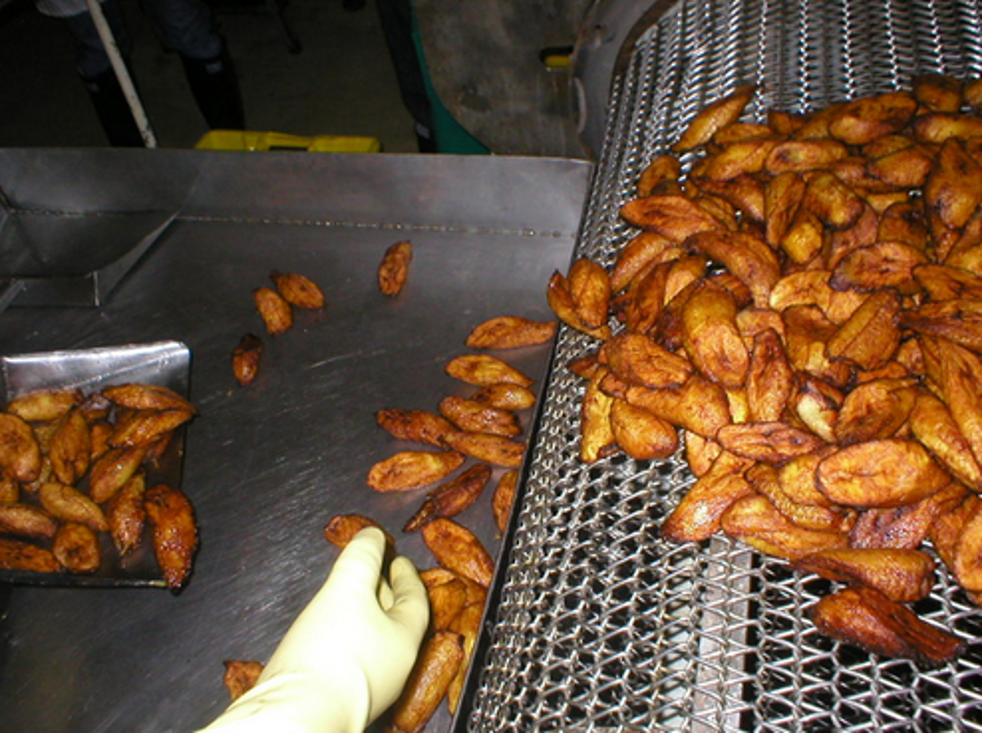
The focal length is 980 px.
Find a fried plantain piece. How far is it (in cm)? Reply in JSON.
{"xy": [883, 626], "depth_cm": 58.2}
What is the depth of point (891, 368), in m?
0.647
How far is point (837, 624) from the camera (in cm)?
58.7
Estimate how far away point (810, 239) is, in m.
0.713
